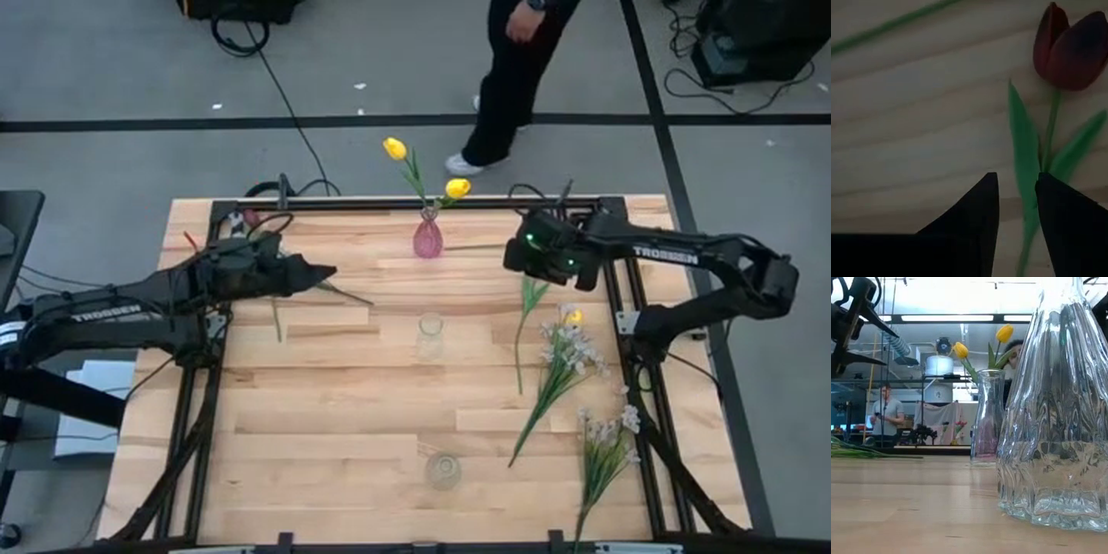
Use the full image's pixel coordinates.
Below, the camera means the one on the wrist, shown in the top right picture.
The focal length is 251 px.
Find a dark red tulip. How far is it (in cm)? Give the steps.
Location: (1075, 47)
Endpoints: (1038, 29), (1107, 63)
Size in pixels = sqrt((1107 - 1038)^2 + (63 - 29)^2) = 77 px
Actual size ≈ 4.4 cm
Distance from the camera = focal length * actual size / size in pixels = 251 * 4.4 / 77 = 14.3 cm
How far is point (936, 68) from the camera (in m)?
0.184
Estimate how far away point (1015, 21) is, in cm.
16.7
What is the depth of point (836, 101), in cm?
20.7
